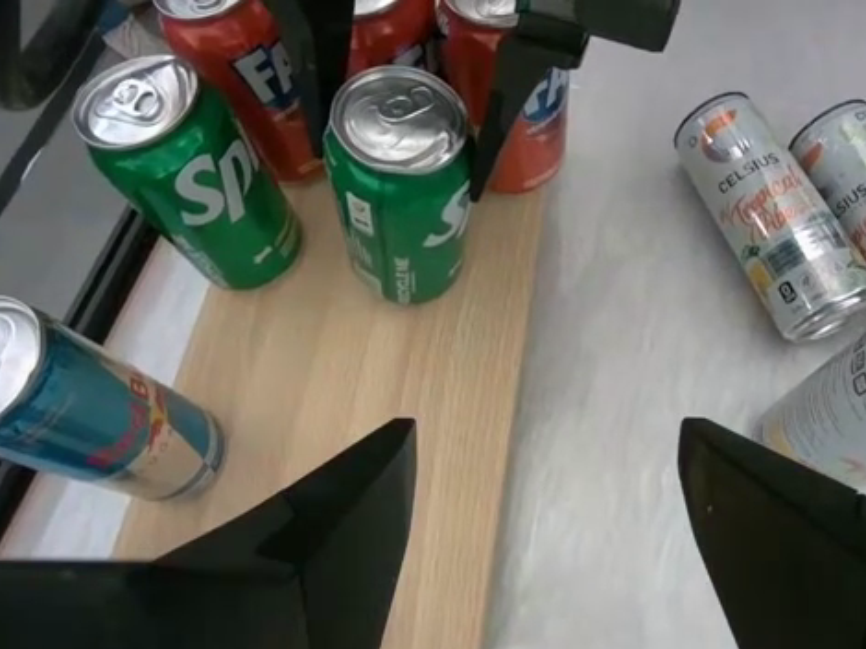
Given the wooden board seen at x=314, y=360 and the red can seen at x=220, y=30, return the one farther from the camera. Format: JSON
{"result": "wooden board"}
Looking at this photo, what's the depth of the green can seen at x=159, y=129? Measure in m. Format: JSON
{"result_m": 0.251}
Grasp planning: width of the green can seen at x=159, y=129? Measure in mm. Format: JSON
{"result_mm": 60}
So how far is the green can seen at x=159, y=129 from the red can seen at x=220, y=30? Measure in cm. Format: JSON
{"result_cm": 6.8}
